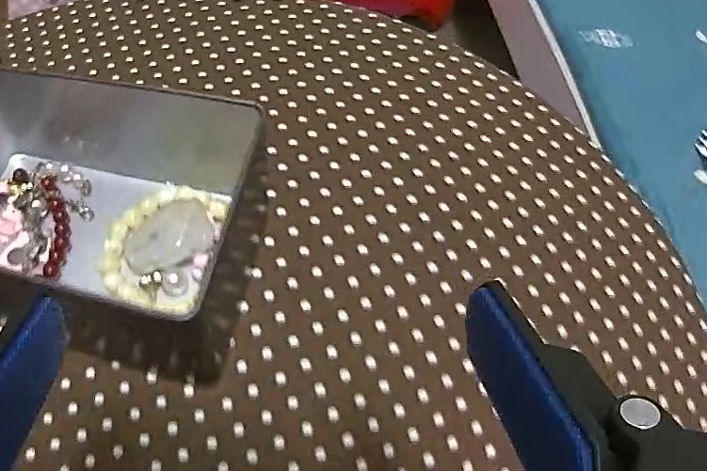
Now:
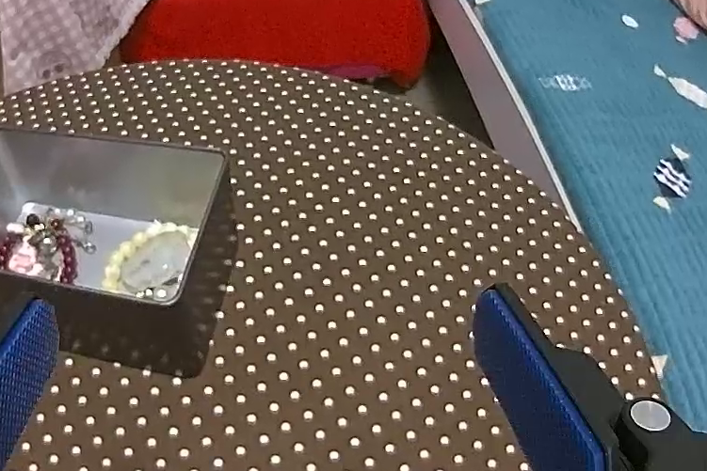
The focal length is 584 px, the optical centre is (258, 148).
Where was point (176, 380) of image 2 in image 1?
[187, 386]
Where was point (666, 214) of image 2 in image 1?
[705, 189]
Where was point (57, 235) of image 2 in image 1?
[49, 197]
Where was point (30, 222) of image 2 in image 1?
[17, 179]
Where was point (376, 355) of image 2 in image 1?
[431, 366]
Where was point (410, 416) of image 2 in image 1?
[469, 444]
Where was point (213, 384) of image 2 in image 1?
[233, 397]
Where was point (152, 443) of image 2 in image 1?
[157, 467]
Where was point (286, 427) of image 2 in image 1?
[321, 454]
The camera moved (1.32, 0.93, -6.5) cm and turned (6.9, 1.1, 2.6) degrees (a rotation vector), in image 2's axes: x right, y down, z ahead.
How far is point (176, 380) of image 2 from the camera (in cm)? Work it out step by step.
Same point in image 1: (187, 386)
Lens distortion: too large to triangulate
Depth by eye ≈ 27.4 cm
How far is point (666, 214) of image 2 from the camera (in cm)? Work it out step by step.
Same point in image 1: (705, 189)
Lens distortion: too large to triangulate
Depth by eye ≈ 68.7 cm
